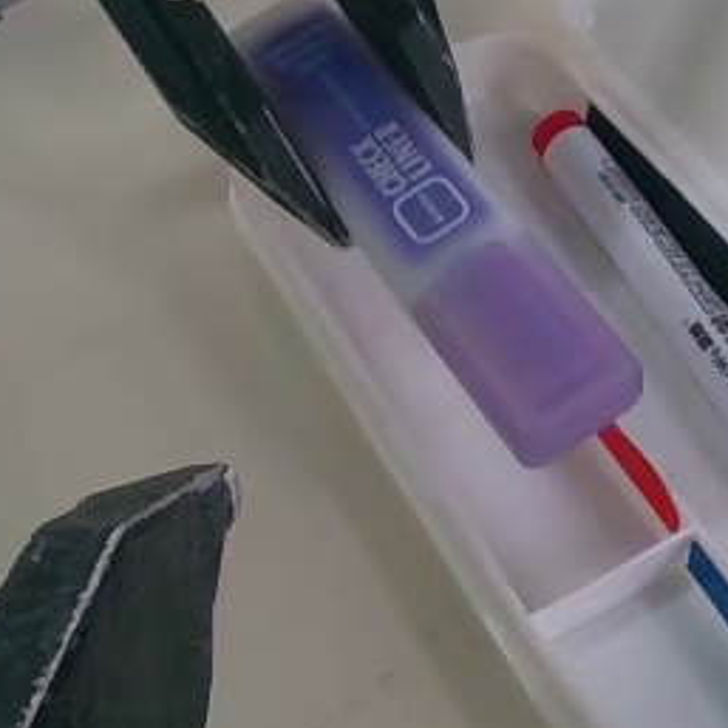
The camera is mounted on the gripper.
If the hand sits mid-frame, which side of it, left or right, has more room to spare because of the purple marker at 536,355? left
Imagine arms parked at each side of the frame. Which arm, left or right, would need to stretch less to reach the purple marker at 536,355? right
